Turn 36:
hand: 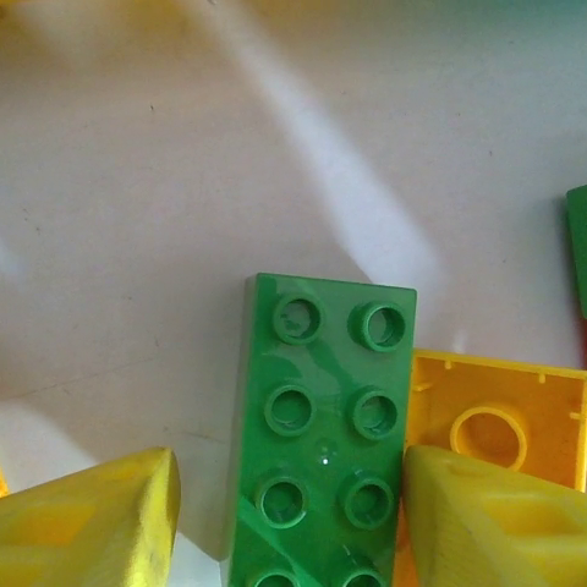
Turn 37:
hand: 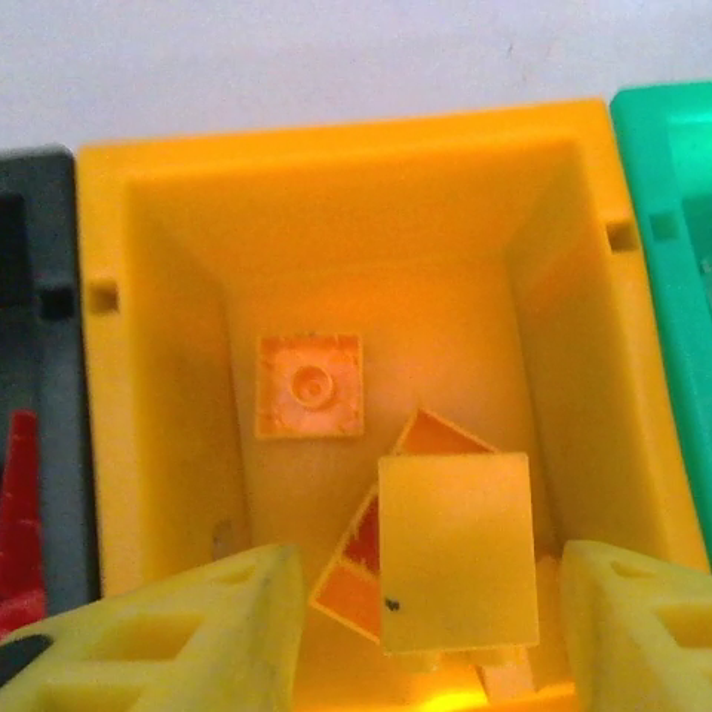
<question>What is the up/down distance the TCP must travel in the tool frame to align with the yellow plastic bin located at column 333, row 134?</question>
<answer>Up by 2.4 inches</answer>
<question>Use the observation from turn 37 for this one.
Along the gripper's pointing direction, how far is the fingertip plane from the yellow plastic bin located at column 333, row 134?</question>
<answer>Around 2.7 inches</answer>
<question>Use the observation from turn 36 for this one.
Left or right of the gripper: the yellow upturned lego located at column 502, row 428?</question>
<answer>Right</answer>
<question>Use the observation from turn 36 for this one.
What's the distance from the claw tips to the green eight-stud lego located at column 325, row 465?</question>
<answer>Around 0.4 inches</answer>
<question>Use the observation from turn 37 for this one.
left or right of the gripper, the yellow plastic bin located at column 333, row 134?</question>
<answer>Left</answer>
